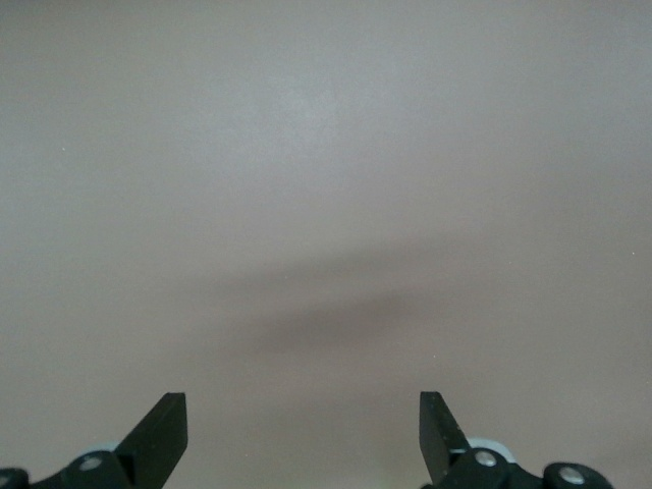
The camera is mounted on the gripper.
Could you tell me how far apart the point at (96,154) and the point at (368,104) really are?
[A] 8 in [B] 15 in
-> [B] 15 in
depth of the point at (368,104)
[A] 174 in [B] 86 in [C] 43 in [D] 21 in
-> [D] 21 in
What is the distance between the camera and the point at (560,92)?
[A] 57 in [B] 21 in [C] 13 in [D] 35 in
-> [B] 21 in
